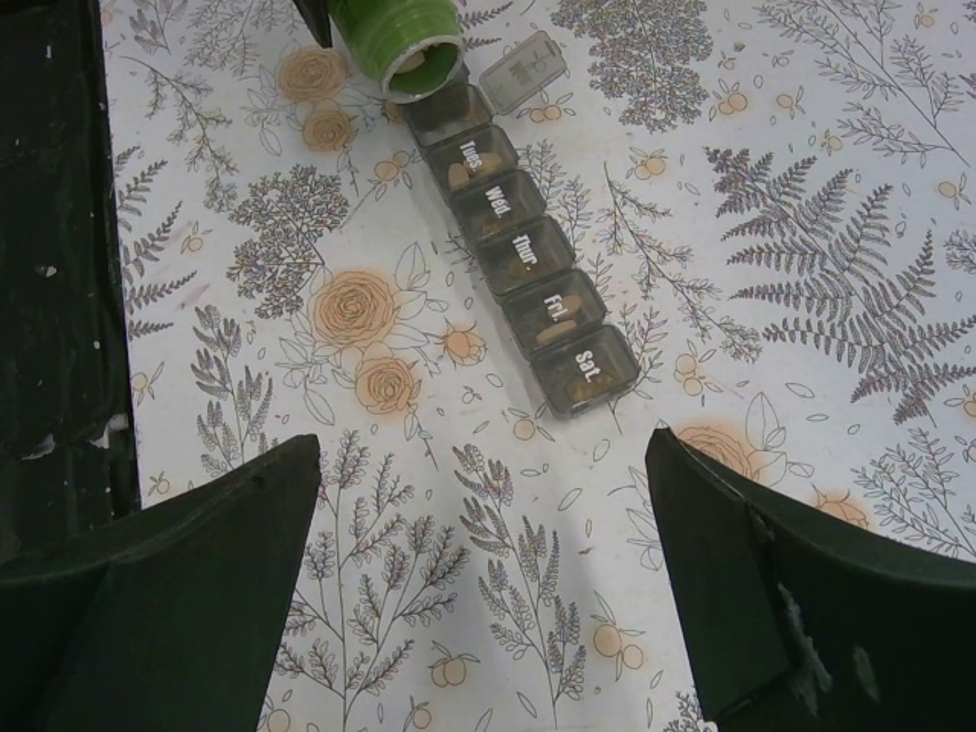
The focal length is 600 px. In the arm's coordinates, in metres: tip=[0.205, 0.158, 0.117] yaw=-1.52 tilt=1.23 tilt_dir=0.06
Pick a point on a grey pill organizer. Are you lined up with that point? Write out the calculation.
Grey pill organizer: pixel (581, 359)
Where the gripper would land if it went straight down: (495, 507)
Gap right in the image ~ 0.036 m
Gap up in the image ~ 0.056 m
Image right, in the arm's axes = (cos(yaw), sin(yaw)) = (cos(-1.52), sin(-1.52)) = (0.051, -0.999)
Image up, in the arm's axes = (-sin(yaw), cos(yaw)) = (0.999, 0.051)
Move = gap right * image right + gap up * image up = 0.036 * (0.051, -0.999) + 0.056 * (0.999, 0.051) = (0.058, -0.033) m
New position = tip + move = (0.205, 0.158) + (0.058, -0.033) = (0.263, 0.125) m
Distance to move = sqrt(0.058**2 + (-0.033)**2) = 0.067 m
Lined up (within 0.02 m)? 0.067 >= 0.02, so no
